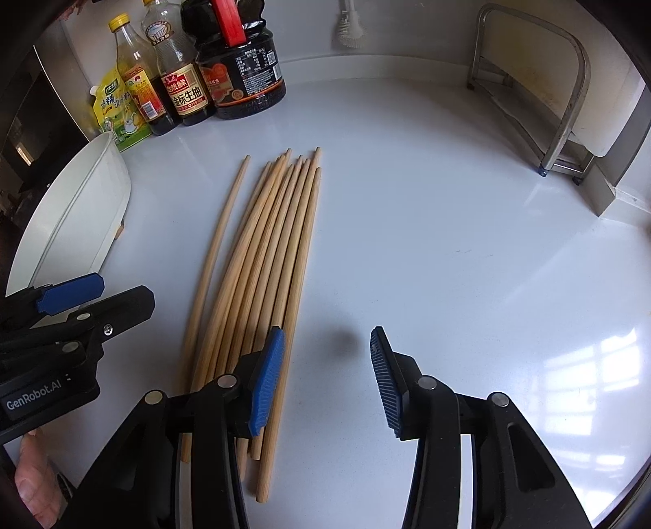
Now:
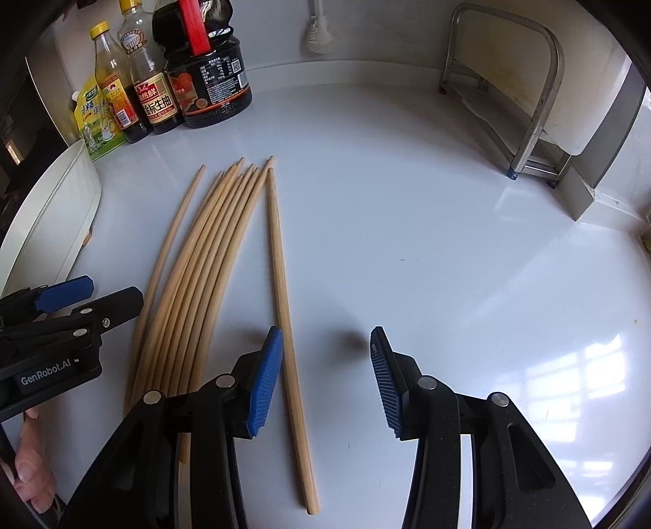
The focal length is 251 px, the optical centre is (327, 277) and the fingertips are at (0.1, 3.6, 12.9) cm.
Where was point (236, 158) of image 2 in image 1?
[282, 149]
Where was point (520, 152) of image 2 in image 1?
[550, 151]
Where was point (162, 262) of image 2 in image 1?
[214, 252]
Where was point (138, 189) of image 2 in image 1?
[168, 182]
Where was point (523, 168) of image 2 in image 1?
[552, 166]
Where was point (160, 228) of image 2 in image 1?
[205, 219]
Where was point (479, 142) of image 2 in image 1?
[510, 139]
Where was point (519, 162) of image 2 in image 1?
[549, 160]
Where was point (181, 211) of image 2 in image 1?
[230, 201]
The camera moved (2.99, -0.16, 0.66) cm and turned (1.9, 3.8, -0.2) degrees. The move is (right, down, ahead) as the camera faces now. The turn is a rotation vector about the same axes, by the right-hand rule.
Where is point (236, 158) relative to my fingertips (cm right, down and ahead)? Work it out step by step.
Match in image 1: (282, 149)
Lens distortion: too large to triangulate
Estimated depth ≈ 21.1 cm
Right of the camera ≈ -8.8 cm
Down from the camera ≈ -11.5 cm
Offset = (right, down, depth) - fingertips = (-8.8, -11.5, 21.1) - (0.1, 3.6, 12.9) = (-8.9, -15.1, 8.2) cm
Between the fingers? no
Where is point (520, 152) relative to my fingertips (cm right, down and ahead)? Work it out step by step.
Match in image 1: (550, 151)
Lens distortion: too large to triangulate
Estimated depth ≈ 15.9 cm
Right of the camera ≈ 18.1 cm
Down from the camera ≈ -11.7 cm
Offset = (right, down, depth) - fingertips = (18.1, -11.7, 15.9) - (0.1, 3.6, 12.9) = (18.0, -15.3, 3.0) cm
Between the fingers? no
